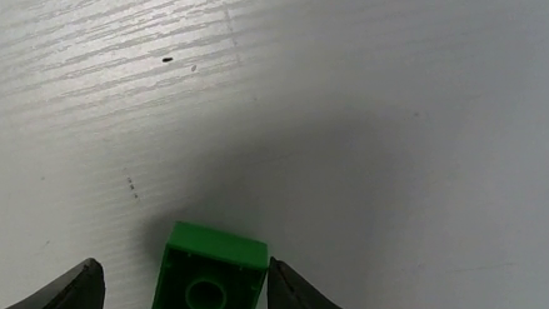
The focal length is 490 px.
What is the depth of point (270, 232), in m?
0.169
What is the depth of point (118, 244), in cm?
17.6
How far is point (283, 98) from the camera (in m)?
0.153
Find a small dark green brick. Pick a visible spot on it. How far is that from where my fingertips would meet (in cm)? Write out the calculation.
Where the fingertips would meet: at (184, 272), depth ≈ 14.9 cm
Small dark green brick: at (208, 292), depth ≈ 15.7 cm
Ahead = object depth − fingertip depth = 15.7 − 14.9 = 0.8 cm
Right of the fingertips ≈ 0.7 cm
Down from the fingertips ≈ 0.7 cm
Distance = √(ahead² + right² + down²) = √(0.8² + 0.7² + 0.7²) = 1.3 cm
